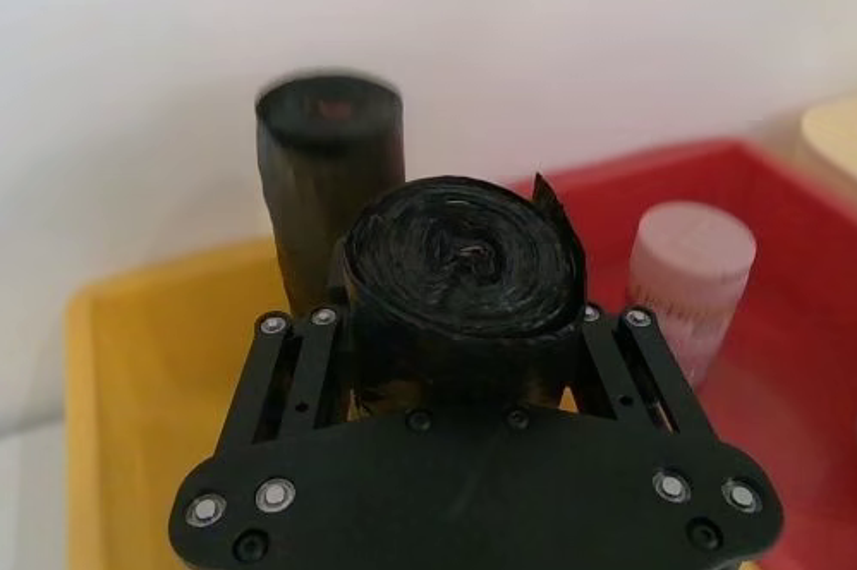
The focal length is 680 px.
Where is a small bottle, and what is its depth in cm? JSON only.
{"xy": [694, 249], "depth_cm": 30.1}
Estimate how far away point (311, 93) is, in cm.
23.5
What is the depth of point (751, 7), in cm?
37.2
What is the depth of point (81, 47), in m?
0.24
